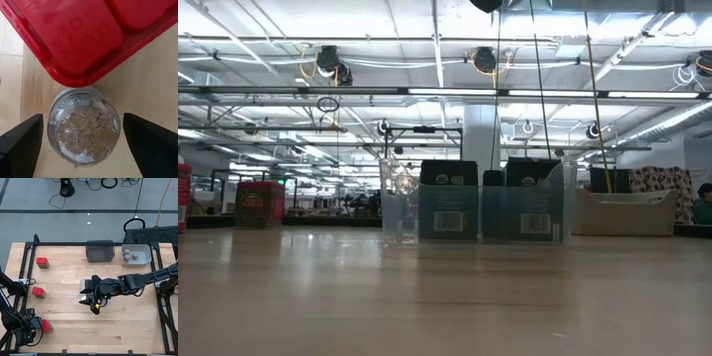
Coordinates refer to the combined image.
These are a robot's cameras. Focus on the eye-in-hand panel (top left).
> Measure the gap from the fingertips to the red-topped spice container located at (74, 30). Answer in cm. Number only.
7.5
